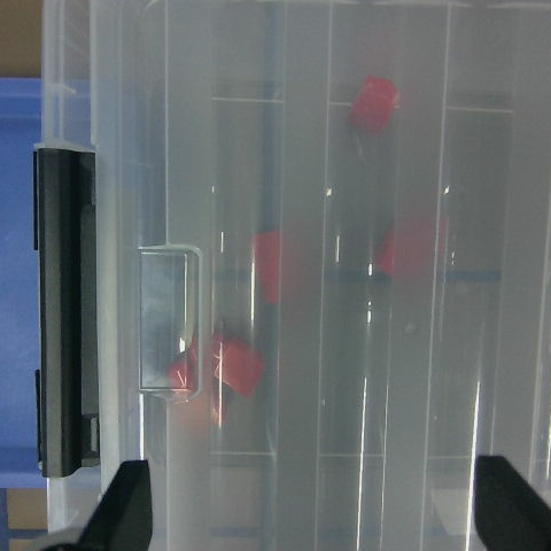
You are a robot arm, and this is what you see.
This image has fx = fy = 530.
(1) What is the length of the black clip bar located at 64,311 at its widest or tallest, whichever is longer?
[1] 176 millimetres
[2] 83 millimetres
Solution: 1
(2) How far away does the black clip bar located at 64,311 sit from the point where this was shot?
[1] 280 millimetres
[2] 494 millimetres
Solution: 1
